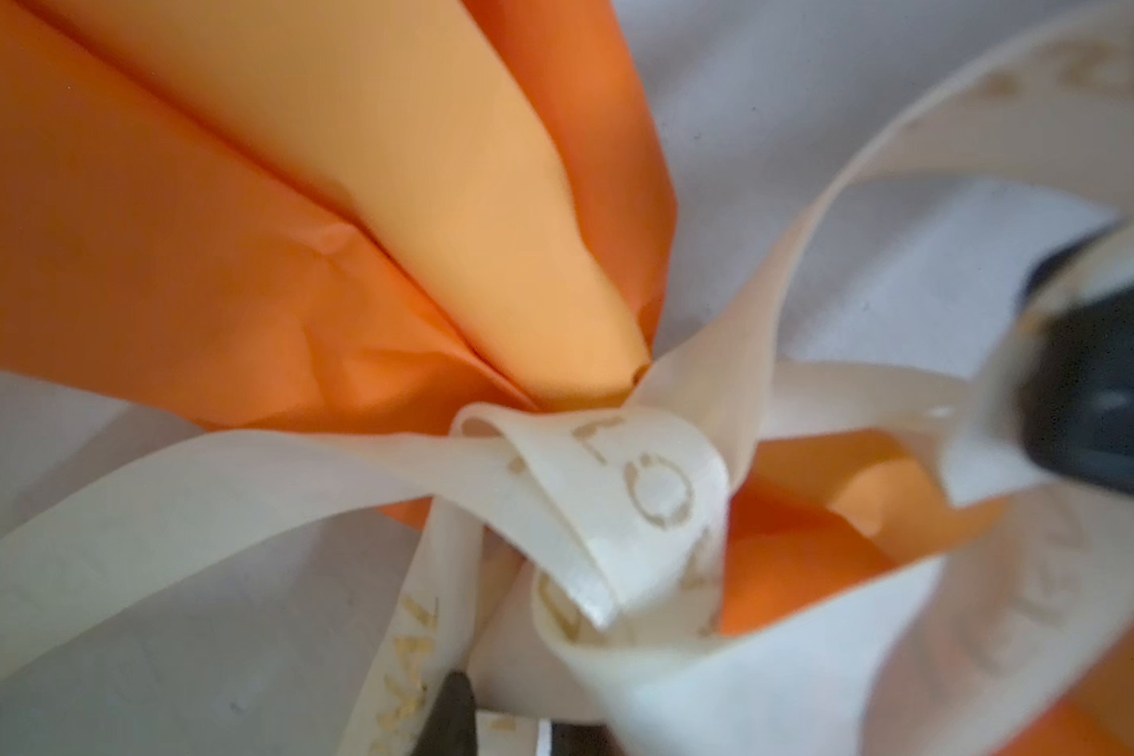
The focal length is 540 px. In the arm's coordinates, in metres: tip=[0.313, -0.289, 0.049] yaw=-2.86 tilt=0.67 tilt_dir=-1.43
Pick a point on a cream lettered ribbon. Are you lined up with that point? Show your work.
Cream lettered ribbon: at (630, 506)
Going straight down, the gripper lands at: (510, 713)
Offset right in the image ~ 0.014 m
Offset up in the image ~ 0.033 m
Image right, in the arm's axes = (cos(yaw), sin(yaw)) = (cos(-2.86), sin(-2.86)) = (-0.961, -0.278)
Image up, in the arm's axes = (-sin(yaw), cos(yaw)) = (0.278, -0.961)
Move = offset right * image right + offset up * image up = 0.014 * (-0.961, -0.278) + 0.033 * (0.278, -0.961) = (-0.004, -0.036) m
Target = tip + move = (0.313, -0.289) + (-0.004, -0.036) = (0.309, -0.325) m
Distance to move = sqrt((-0.004)**2 + (-0.036)**2) = 0.036 m
Lined up (within 0.02 m)? 0.036 >= 0.02, so no
